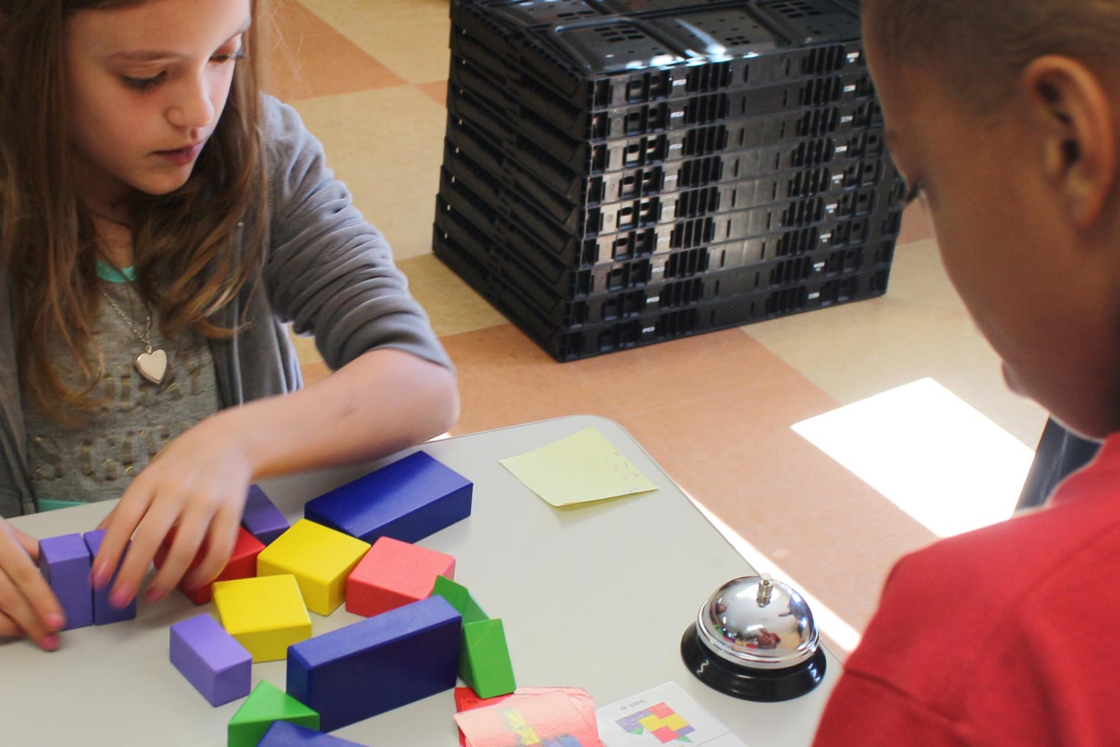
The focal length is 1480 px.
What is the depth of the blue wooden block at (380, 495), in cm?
109.3
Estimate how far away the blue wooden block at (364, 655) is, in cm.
91.4
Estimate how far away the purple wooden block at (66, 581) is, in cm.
96.8
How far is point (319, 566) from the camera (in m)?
1.023
